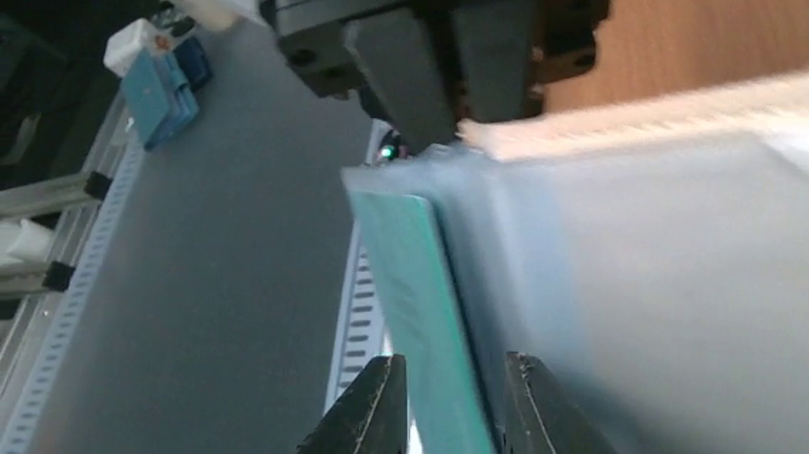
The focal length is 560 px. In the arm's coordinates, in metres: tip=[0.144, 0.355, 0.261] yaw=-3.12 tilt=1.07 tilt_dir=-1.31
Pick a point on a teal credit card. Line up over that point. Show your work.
Teal credit card: pixel (400, 234)
Going straight down, the gripper lands at: (490, 405)
Gap right in the picture ~ -0.013 m
Gap up in the picture ~ 0.033 m
Picture right, in the arm's axes = (cos(yaw), sin(yaw)) = (cos(-3.12), sin(-3.12)) = (-1.000, -0.022)
Picture up, in the arm's axes = (-sin(yaw), cos(yaw)) = (0.022, -1.000)
Move = gap right * picture right + gap up * picture up = -0.013 * (-1.000, -0.022) + 0.033 * (0.022, -1.000) = (0.014, -0.033) m
New position = tip + move = (0.144, 0.355) + (0.014, -0.033) = (0.158, 0.322) m
Distance to move = sqrt(0.014**2 + (-0.033)**2) = 0.036 m
Lined up before moving (within 0.02 m)? 0.036 >= 0.02, so no
